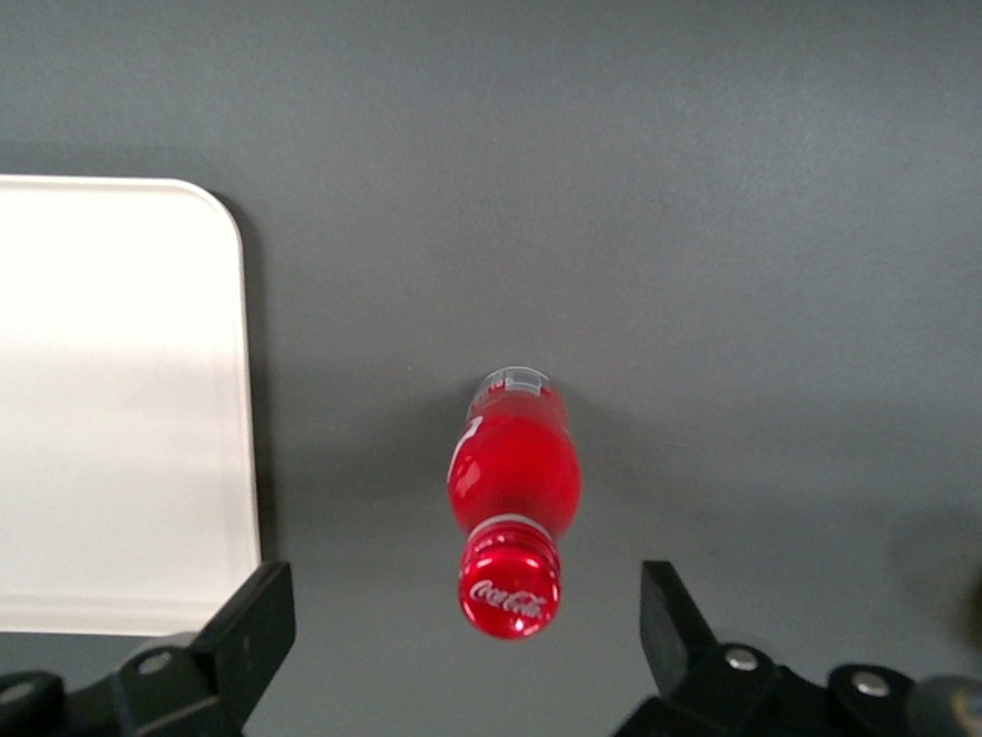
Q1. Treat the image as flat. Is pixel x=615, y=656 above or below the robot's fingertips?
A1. Pixel x=615, y=656 appears below the robot's fingertips in the image.

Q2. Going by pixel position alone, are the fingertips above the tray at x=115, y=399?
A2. No.

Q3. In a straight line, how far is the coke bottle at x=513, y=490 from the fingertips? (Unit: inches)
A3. The coke bottle at x=513, y=490 is 2.2 inches away.

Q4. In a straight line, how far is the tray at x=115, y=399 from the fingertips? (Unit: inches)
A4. The tray at x=115, y=399 is 10.7 inches away.

